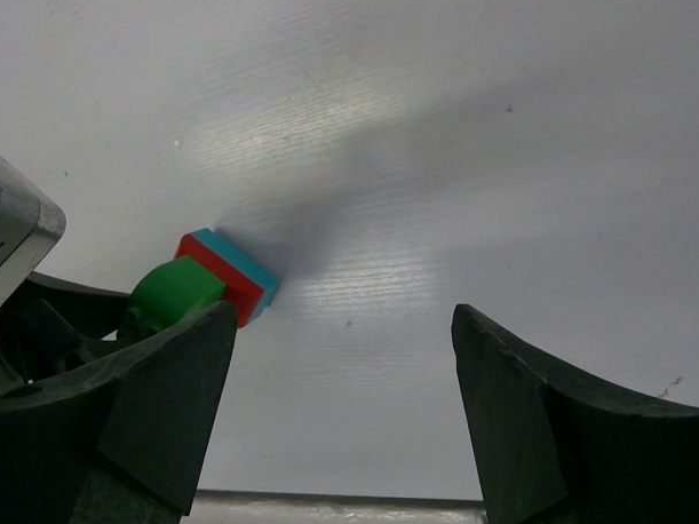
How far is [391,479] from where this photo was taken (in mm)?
323

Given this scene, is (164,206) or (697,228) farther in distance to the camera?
(164,206)

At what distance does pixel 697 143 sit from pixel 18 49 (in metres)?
0.438

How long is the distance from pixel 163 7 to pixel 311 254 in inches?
7.22

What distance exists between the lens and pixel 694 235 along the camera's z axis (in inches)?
8.86

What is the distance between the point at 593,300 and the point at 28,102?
413 millimetres

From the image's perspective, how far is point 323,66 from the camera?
26.2 centimetres

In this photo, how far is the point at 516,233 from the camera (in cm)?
25.2

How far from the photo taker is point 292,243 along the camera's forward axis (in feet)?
0.979

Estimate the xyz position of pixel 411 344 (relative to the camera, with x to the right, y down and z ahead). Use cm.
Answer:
(4.0, 5.4, 29.1)

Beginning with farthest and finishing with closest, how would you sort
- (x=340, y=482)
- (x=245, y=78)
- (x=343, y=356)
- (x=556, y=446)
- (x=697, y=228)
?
1. (x=340, y=482)
2. (x=343, y=356)
3. (x=245, y=78)
4. (x=697, y=228)
5. (x=556, y=446)

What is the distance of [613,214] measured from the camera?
234 mm

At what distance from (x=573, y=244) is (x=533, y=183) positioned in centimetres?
4.0

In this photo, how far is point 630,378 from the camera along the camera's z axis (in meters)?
0.253

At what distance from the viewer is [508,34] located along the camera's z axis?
22.8 centimetres

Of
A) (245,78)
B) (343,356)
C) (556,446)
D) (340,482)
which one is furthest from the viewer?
(340,482)

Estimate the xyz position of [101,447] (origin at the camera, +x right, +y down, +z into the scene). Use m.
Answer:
(-0.042, 0.031, 0.076)

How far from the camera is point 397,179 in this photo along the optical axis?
0.265m

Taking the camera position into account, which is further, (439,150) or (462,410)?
(462,410)

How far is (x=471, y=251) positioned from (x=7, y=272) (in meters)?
0.218

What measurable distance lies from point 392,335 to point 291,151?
0.134 m

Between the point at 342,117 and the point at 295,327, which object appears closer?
the point at 342,117

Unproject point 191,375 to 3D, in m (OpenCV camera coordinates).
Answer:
(-0.040, 0.029, 0.114)
